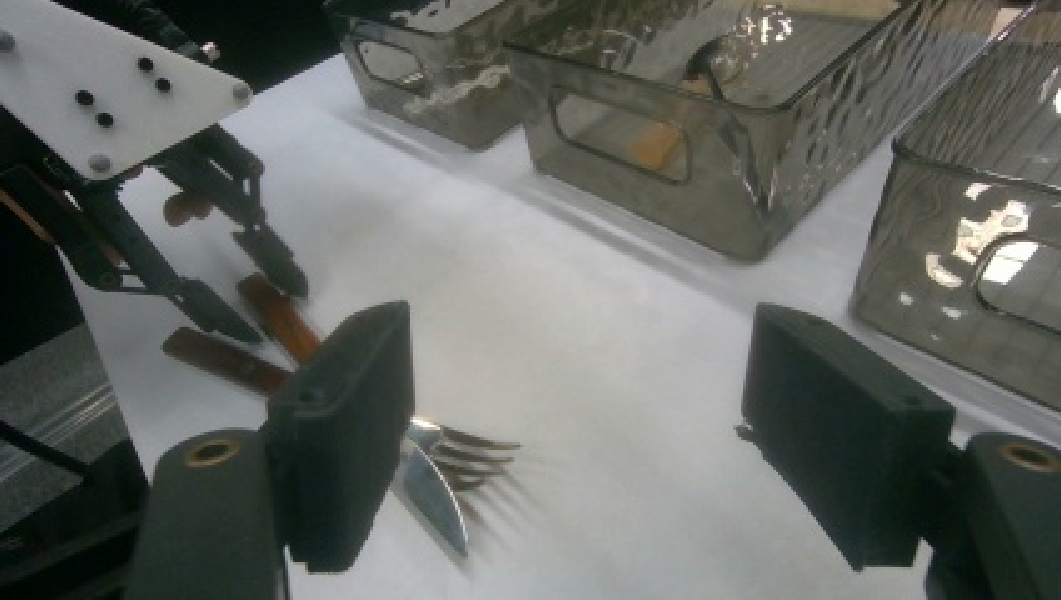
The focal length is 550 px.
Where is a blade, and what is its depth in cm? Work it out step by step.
Pixel: (421, 491)
Edge pixels: (417, 513), (447, 487)
Apparent size = √((447 - 417)² + (513 - 487)²) = 40 px
Real size ≈ 1.4 cm
Depth = focal length · real size / apparent size = 550 · 1.4 / 40 = 19.2 cm
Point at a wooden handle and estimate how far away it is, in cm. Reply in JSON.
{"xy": [286, 326], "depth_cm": 27.0}
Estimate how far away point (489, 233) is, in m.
0.295
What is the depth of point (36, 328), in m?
1.276
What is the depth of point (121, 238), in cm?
21.8
